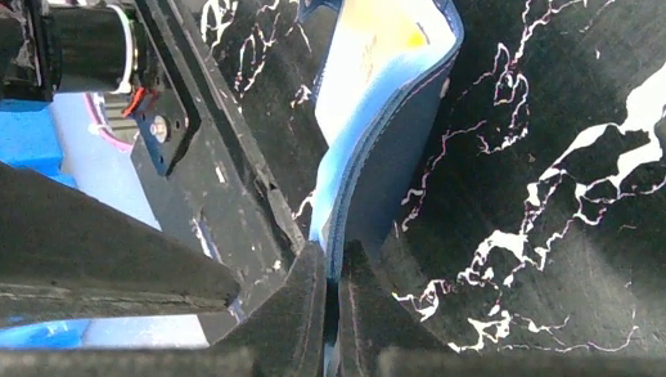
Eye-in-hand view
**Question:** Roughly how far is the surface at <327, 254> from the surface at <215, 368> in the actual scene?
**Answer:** That's roughly 0.09 meters.

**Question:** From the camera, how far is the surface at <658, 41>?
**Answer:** I'd estimate 0.16 meters.

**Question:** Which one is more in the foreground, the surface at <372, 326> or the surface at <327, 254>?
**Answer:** Pretty sure it's the surface at <372, 326>.

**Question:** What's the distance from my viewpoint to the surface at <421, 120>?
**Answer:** It's about 0.16 meters away.

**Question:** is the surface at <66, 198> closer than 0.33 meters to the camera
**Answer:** Yep

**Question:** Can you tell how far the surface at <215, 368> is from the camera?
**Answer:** I'd say 0.03 meters.

